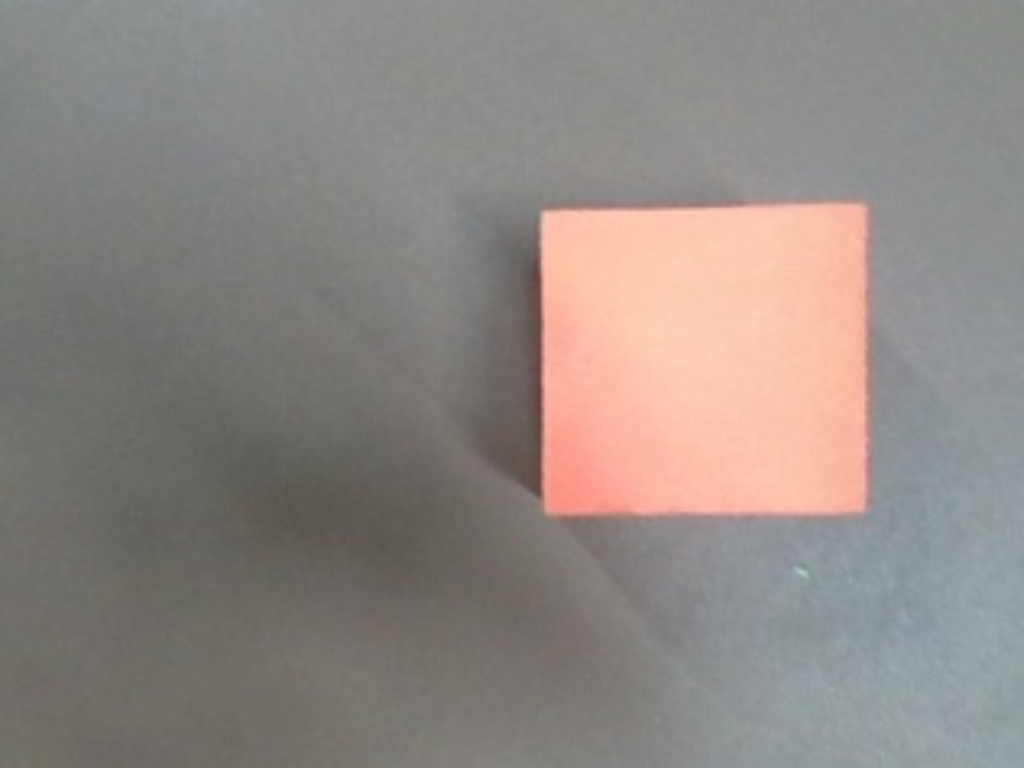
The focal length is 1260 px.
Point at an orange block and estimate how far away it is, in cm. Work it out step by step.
Pixel: (708, 328)
Edge pixels: (542, 359), (866, 359)
Apparent size = 866 - 542 = 324 px
Real size ~ 6.1 cm
Depth = focal length * real size / apparent size = 1260 * 6.1 / 324 = 23.7 cm
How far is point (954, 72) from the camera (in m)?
0.290
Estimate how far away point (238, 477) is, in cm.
30.6
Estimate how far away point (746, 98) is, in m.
0.295
